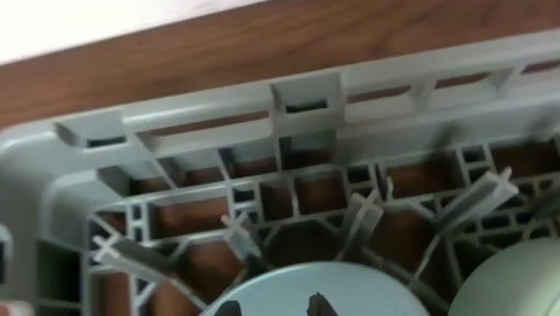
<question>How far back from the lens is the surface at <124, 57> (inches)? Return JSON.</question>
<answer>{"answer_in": 12.7}</answer>
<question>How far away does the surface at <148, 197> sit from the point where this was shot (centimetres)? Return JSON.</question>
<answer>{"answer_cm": 26.6}</answer>
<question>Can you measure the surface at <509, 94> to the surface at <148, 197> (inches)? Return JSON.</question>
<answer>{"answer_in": 7.8}</answer>
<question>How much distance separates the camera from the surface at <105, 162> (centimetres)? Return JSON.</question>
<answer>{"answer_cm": 22.6}</answer>
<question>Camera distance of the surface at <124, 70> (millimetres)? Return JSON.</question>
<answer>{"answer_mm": 319}</answer>
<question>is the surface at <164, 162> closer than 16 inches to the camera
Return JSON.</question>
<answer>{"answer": true}</answer>
